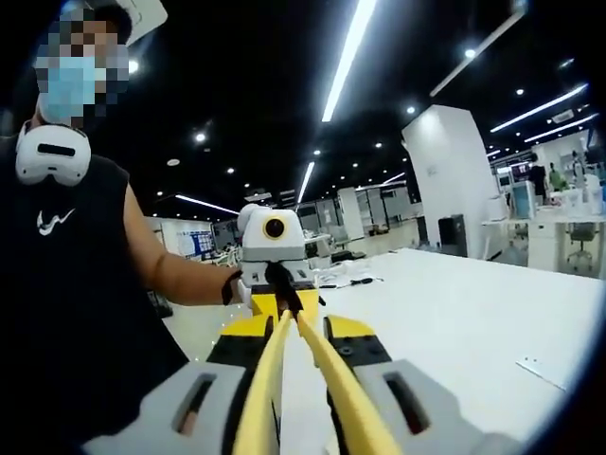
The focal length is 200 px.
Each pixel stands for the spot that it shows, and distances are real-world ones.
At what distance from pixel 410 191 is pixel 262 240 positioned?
3.83 meters

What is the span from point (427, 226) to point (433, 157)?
116.6 centimetres

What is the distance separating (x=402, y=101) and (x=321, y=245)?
4.13m

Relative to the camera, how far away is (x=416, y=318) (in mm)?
605

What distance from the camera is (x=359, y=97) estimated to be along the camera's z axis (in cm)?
225.1

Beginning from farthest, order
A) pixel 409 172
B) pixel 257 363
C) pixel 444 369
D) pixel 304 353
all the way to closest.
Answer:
pixel 409 172 → pixel 304 353 → pixel 444 369 → pixel 257 363

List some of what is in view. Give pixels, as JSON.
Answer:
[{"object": "person", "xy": [67, 284]}]

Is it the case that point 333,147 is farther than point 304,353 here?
Yes

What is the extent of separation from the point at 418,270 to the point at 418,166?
2.62 metres

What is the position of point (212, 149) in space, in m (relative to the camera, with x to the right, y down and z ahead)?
(-1.498, -1.380, 3.003)

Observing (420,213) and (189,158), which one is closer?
(189,158)

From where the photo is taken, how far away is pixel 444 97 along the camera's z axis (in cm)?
196.3

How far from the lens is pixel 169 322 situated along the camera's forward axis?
2.73 metres

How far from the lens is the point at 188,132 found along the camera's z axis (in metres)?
2.35

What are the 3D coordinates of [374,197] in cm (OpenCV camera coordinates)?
(219.9, -94.3, 554.9)

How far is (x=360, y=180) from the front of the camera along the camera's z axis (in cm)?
531.4

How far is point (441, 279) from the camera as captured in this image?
84.0 cm

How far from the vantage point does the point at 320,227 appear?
5886 millimetres
